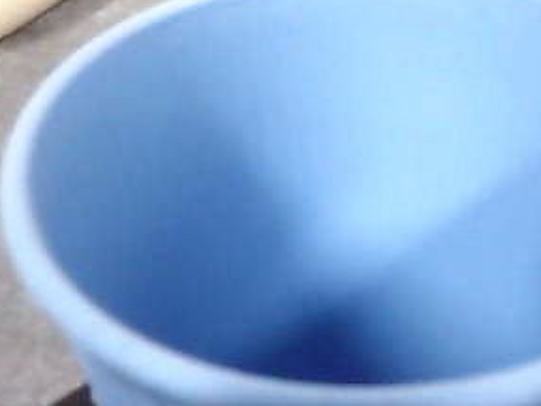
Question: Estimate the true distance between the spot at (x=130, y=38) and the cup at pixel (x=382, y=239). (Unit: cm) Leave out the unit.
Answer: 5.1

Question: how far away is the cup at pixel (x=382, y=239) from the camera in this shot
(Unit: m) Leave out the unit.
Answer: 0.132

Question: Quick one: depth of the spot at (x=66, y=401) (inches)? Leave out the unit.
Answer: 4.5

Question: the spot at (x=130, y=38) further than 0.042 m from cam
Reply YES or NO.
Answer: YES.

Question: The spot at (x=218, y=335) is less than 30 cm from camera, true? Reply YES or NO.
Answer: YES.

